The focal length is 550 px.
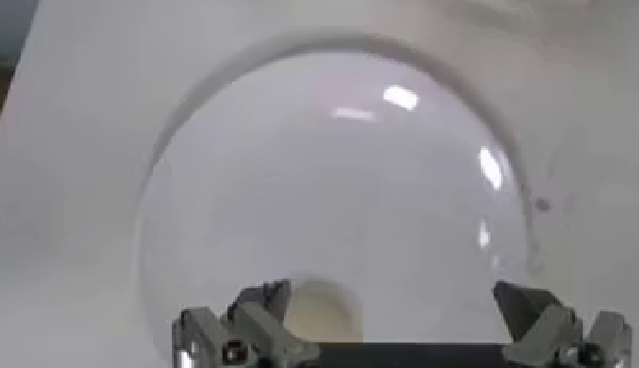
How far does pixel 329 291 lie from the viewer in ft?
1.474

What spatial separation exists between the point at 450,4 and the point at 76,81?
0.311 metres

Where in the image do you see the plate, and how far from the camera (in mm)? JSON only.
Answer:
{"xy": [330, 191], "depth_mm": 448}

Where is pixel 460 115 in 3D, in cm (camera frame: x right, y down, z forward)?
(11.9, -5.7, 44.6)

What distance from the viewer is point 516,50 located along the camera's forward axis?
467 millimetres

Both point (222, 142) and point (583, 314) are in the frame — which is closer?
point (222, 142)

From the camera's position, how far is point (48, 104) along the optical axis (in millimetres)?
429

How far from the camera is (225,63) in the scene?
44.3 centimetres

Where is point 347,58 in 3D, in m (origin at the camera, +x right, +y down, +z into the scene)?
(0.023, -0.101, 0.433)

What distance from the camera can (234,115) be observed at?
430 mm

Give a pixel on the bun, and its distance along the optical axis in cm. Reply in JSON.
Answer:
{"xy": [314, 306], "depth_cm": 44.7}

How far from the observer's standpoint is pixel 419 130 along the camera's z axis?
0.450 meters

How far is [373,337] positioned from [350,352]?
0.987ft

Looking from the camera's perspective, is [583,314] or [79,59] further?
[583,314]

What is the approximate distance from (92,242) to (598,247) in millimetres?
428

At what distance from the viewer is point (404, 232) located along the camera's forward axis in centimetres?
45.5

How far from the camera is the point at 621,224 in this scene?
477 mm

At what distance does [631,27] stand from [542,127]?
0.132 meters
